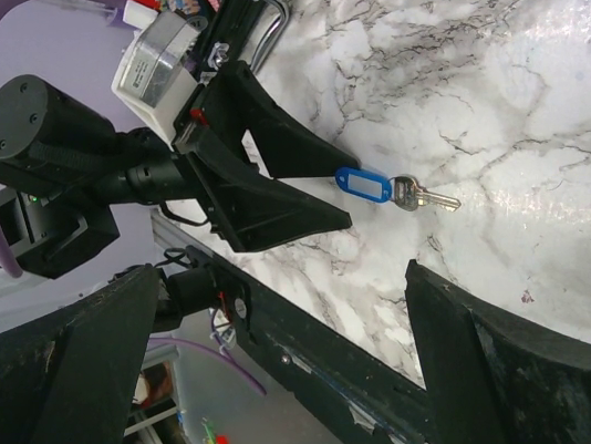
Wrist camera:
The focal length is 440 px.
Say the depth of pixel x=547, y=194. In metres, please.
0.229 metres
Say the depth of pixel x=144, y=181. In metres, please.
0.309 metres
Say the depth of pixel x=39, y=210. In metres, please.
0.315 metres
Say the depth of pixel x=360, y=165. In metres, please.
0.343 metres
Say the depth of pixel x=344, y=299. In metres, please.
0.401 metres
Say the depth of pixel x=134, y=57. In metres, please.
0.233 metres
